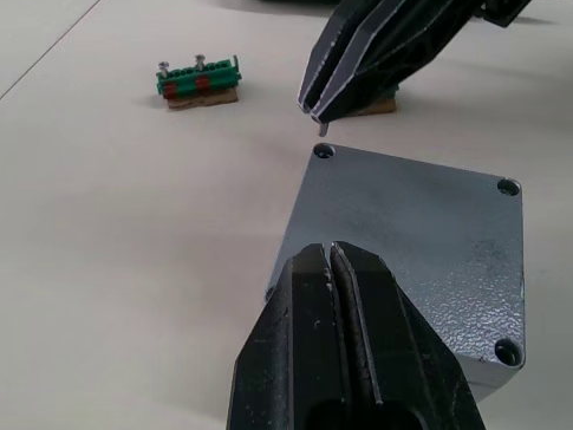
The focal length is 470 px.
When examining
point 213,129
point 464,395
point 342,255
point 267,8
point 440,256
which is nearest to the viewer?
point 464,395

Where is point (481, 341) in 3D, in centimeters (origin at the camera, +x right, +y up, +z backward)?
(5.4, -3.5, -12.8)

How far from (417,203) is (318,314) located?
0.327 ft

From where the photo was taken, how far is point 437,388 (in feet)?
0.197

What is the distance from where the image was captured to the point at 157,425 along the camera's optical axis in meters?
0.170

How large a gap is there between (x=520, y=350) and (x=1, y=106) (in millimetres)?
302

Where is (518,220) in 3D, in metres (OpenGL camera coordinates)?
(0.075, -0.002, -0.151)

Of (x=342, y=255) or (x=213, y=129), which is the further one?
(x=213, y=129)

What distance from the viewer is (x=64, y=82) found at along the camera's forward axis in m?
0.294

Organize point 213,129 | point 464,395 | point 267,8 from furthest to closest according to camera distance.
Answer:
point 267,8 > point 213,129 > point 464,395

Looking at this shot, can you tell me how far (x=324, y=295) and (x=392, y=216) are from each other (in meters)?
0.088

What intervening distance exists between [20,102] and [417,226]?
0.256m

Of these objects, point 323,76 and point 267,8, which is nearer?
point 323,76

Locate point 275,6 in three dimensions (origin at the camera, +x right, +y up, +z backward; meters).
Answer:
(-0.008, 0.150, -0.336)

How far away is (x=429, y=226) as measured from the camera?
150 millimetres

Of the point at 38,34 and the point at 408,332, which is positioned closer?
the point at 408,332

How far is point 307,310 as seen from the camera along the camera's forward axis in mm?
69

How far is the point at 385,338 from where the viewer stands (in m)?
0.064

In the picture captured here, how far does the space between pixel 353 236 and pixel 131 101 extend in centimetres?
19.2

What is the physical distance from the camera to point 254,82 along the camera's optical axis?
288 millimetres

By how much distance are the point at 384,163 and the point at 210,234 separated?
93 mm

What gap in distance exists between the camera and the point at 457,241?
14.5cm

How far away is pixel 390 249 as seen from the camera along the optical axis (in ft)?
0.471
